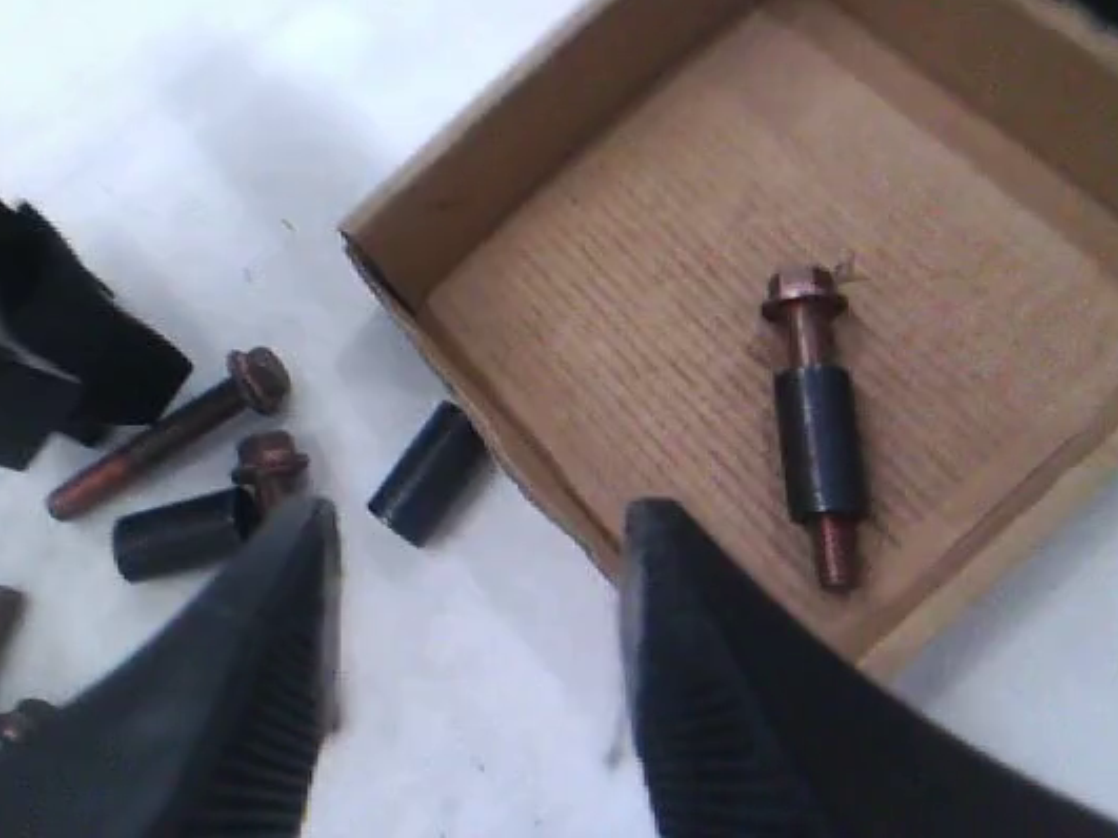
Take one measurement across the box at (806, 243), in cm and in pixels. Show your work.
Real size ≈ 15.9 cm
Endpoints: (593, 4), (1057, 523)
Size in the image = √((1057 − 593)² + (523 − 4)²) = 696 px
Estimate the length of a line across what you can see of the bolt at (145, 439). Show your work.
Real size ≈ 7.0 cm
Endpoints: (61, 484), (282, 366)
Size in the image = √((282 − 61)² + (484 − 366)²) = 251 px
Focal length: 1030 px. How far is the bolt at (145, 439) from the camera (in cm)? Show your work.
Distance from the camera = focal length × real size / size in the image = 1030 × 7.0 / 251 = 28.7 cm
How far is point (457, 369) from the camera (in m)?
0.266
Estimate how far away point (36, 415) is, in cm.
22.0
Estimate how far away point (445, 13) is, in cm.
32.8
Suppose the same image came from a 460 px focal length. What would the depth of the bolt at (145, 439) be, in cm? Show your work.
Distance from the camera = focal length × real size / size in the image = 460 × 7.0 / 251 = 12.8 cm
